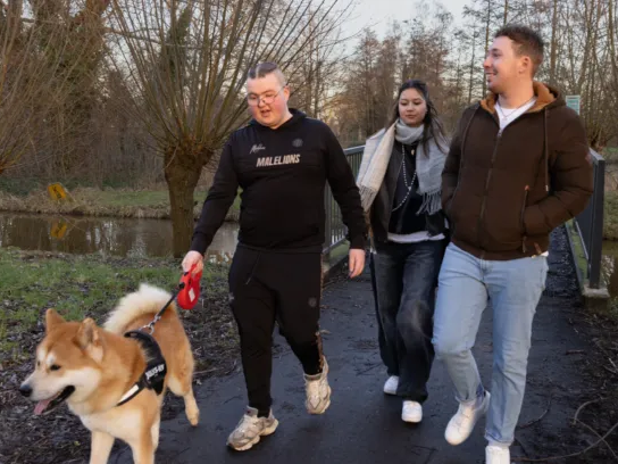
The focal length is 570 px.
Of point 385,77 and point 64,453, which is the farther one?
point 385,77

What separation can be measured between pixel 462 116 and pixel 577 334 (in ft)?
10.5

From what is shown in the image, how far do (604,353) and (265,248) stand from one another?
3.33m

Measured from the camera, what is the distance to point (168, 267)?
879 cm

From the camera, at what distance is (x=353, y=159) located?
821 centimetres

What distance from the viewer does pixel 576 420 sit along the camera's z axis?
12.0 feet

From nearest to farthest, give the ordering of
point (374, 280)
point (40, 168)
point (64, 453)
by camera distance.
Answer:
1. point (64, 453)
2. point (374, 280)
3. point (40, 168)

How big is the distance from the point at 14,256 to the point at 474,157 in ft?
31.9

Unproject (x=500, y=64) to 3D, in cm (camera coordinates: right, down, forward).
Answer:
(97, -85, 287)

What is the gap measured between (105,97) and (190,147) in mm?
4408

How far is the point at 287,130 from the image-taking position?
131 inches

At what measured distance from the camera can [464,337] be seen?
305cm

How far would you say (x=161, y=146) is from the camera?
34.1ft

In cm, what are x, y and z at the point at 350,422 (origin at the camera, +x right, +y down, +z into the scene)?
(27, 125, 371)

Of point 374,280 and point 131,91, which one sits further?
point 131,91

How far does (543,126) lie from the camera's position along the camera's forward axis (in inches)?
111

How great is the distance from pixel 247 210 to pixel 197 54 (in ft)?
22.0

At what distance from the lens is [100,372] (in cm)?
281

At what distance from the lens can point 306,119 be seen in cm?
342

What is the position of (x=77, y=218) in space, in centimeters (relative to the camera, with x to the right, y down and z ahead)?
(-1025, -58, 2500)

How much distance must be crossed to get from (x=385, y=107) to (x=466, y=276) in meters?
39.4

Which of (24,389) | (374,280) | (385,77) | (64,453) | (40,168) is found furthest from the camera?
(385,77)

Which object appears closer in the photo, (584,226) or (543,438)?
(543,438)
